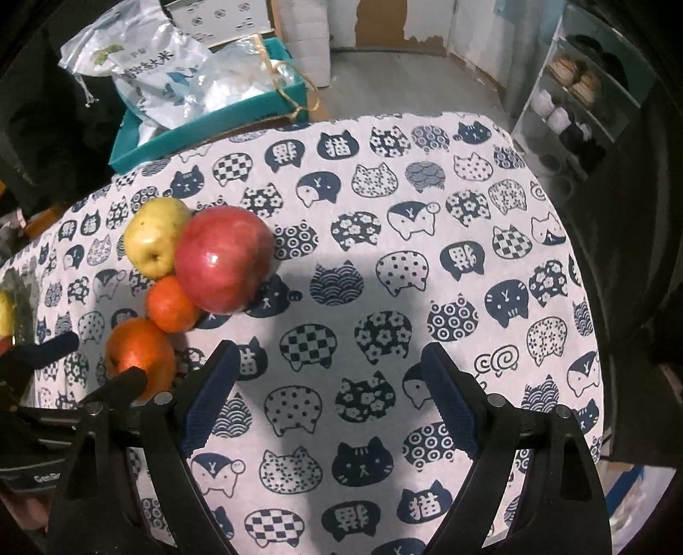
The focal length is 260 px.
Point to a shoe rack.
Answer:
(572,98)

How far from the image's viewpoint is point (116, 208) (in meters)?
0.23

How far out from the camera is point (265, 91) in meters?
0.33

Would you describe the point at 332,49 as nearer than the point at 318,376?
No

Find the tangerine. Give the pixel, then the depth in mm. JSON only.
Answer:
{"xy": [170, 305], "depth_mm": 161}

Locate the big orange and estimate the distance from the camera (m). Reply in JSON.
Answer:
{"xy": [136, 349], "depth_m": 0.137}

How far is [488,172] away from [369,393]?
0.746ft

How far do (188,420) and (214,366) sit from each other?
27 mm

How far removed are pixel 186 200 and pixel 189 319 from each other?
127 millimetres

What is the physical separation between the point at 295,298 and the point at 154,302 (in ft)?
0.35

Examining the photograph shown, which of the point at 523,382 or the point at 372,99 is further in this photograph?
the point at 372,99

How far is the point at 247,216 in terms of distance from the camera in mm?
159

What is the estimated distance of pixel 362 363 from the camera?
177mm

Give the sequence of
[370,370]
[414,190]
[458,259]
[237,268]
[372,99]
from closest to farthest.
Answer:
1. [237,268]
2. [370,370]
3. [458,259]
4. [414,190]
5. [372,99]

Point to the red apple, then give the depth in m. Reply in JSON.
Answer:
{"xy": [224, 258], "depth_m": 0.143}

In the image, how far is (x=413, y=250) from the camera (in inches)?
8.04

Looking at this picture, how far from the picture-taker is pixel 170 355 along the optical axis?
0.529ft

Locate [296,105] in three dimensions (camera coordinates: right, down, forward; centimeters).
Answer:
(-5.2, -26.0, 33.8)

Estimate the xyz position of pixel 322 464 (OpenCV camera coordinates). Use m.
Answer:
(-0.005, 0.127, 0.146)

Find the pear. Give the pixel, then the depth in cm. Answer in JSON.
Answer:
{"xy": [152, 235], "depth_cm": 15.4}

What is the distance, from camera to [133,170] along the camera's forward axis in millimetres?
322

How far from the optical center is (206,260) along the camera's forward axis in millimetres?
142
